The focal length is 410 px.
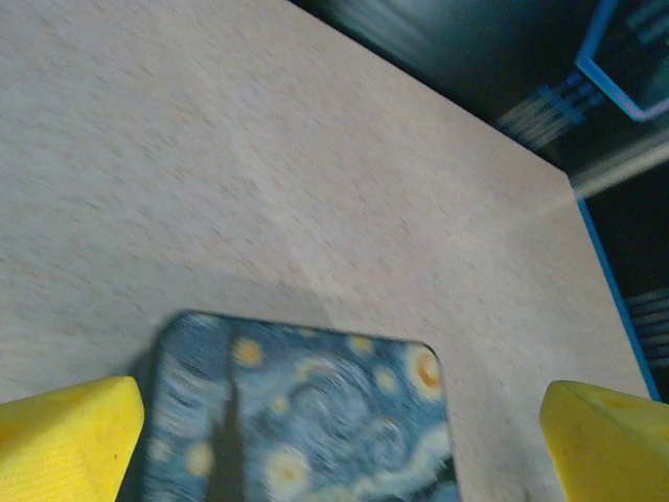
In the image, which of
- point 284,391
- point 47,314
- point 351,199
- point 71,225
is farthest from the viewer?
point 351,199

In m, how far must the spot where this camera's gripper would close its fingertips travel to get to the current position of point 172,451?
0.10

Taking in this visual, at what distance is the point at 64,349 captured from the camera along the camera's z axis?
0.21 metres

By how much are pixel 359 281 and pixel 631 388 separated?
20.17 inches

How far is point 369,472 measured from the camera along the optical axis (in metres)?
0.20

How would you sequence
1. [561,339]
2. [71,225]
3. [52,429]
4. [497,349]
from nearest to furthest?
1. [52,429]
2. [71,225]
3. [497,349]
4. [561,339]

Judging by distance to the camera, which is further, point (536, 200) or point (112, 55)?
point (536, 200)

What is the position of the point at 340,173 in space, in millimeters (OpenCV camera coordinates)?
(6, -75, 396)

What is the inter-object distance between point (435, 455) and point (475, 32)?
1.724 feet

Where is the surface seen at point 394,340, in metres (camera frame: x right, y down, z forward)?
(0.036, 0.054, 0.246)

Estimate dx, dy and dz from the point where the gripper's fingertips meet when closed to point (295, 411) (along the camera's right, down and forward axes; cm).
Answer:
(-2.0, 4.1, 9.7)

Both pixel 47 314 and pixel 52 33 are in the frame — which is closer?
pixel 47 314

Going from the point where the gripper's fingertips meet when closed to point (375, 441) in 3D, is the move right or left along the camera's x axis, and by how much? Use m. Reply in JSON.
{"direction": "right", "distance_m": 0.020}

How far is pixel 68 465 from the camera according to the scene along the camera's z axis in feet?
0.23

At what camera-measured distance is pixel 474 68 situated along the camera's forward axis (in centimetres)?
58.7

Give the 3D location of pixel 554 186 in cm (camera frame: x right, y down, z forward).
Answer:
(40.3, -11.7, 74.0)

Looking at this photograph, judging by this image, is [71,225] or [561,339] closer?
[71,225]

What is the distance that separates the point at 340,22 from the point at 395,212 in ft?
0.89

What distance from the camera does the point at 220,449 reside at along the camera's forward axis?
0.539 ft

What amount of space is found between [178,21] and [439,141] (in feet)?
1.12

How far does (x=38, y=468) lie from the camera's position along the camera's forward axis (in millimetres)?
64

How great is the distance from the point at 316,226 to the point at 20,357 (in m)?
0.22

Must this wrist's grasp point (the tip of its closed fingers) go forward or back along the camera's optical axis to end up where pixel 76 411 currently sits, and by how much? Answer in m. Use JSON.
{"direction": "back", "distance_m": 0.020}

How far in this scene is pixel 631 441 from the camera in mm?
66

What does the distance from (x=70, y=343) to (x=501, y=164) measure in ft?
2.00

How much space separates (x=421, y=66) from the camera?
0.58 metres

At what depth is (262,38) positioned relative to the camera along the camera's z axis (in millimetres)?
410
